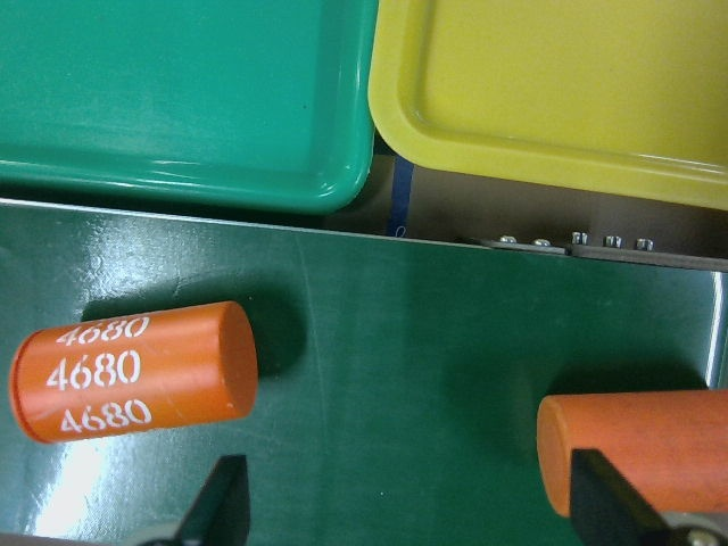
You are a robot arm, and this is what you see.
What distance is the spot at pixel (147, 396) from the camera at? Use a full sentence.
Measured from the camera, the spot at pixel (147, 396) is 193 millimetres away.
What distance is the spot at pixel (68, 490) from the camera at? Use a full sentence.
Measured from the camera, the spot at pixel (68, 490) is 234 millimetres away.
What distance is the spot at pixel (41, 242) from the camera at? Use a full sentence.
Measured from the camera, the spot at pixel (41, 242) is 222 millimetres away.
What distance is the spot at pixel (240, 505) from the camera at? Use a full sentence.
Measured from the camera, the spot at pixel (240, 505) is 138 millimetres away.
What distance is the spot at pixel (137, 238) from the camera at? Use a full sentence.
Measured from the camera, the spot at pixel (137, 238) is 221 millimetres away.
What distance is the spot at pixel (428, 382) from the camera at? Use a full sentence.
Measured from the camera, the spot at pixel (428, 382) is 228 millimetres away.
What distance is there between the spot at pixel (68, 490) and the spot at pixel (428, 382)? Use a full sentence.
The estimated distance from the spot at pixel (428, 382) to the spot at pixel (68, 490) is 167 millimetres.
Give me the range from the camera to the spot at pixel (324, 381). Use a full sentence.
The range from the camera to the spot at pixel (324, 381) is 228 millimetres.
